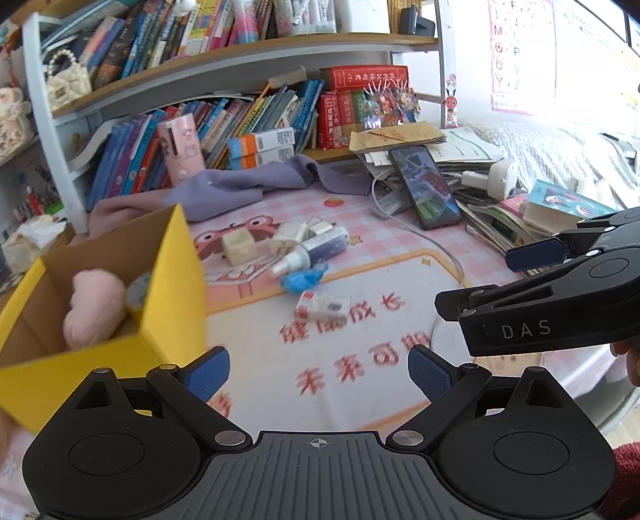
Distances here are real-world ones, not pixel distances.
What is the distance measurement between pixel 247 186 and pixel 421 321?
43.0cm

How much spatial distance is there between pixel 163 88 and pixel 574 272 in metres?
0.901

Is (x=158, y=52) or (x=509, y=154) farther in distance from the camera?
(x=509, y=154)

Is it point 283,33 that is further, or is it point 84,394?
point 283,33

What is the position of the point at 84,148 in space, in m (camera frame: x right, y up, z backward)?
(-0.541, 0.266, -0.506)

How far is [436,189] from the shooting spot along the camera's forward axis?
461mm

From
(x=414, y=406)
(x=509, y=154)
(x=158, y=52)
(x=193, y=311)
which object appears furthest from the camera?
(x=509, y=154)

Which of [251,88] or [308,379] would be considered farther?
[251,88]

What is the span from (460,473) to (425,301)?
0.291 metres

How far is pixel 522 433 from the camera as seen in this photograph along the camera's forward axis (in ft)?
0.163

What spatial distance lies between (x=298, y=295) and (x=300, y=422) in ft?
0.518

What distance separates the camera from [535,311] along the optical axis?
3.19 inches

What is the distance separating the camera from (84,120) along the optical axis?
0.619m

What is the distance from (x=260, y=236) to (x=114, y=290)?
238 millimetres

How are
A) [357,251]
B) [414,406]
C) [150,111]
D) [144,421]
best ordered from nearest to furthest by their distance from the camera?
[144,421] → [414,406] → [357,251] → [150,111]

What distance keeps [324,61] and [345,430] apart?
853 mm

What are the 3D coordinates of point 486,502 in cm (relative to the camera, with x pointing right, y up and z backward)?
(3.0, -4.2, -3.4)

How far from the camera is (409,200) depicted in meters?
0.487

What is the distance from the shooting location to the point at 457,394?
73 mm

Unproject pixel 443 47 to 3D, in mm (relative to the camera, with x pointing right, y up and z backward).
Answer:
(290, 508, -545)

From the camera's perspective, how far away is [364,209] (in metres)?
0.514

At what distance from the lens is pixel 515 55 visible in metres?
0.853

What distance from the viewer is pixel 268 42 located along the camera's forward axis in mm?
496
